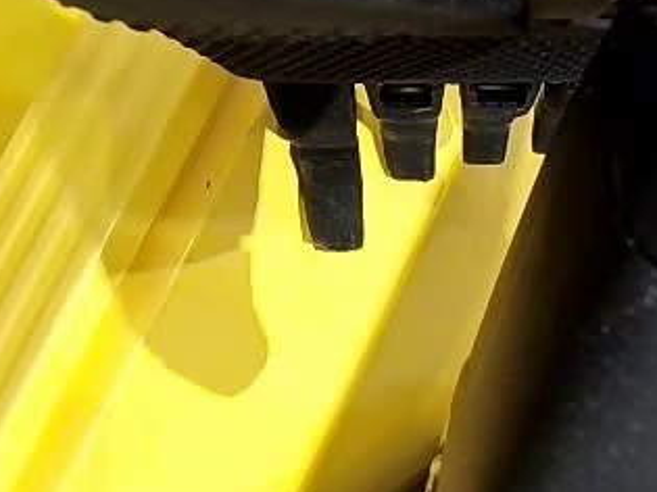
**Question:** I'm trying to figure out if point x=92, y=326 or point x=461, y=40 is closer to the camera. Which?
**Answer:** point x=461, y=40

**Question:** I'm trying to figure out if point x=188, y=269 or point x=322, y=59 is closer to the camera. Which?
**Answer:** point x=322, y=59

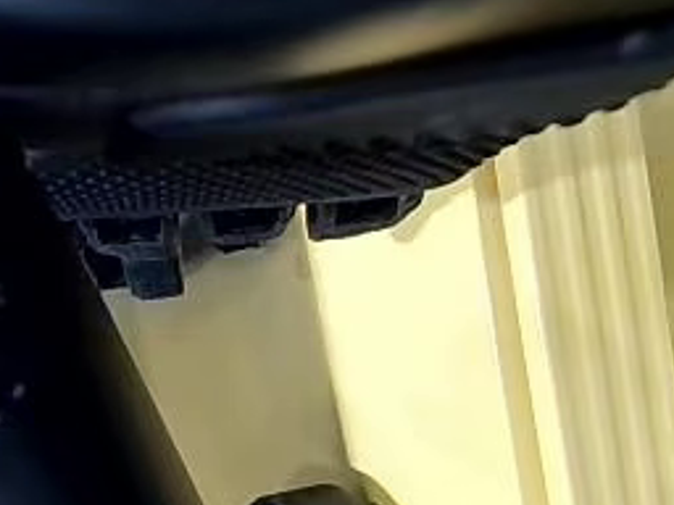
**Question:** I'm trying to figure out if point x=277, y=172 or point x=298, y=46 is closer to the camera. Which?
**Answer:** point x=298, y=46

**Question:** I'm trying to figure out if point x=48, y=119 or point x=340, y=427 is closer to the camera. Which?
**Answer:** point x=48, y=119

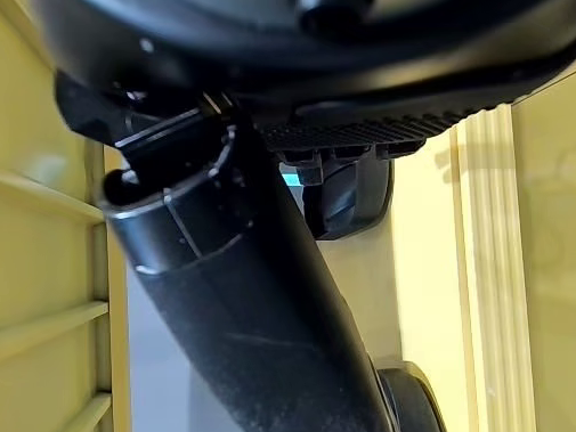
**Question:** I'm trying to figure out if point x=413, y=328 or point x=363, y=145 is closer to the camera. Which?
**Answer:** point x=363, y=145

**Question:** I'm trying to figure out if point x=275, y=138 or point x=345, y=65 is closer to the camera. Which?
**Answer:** point x=345, y=65

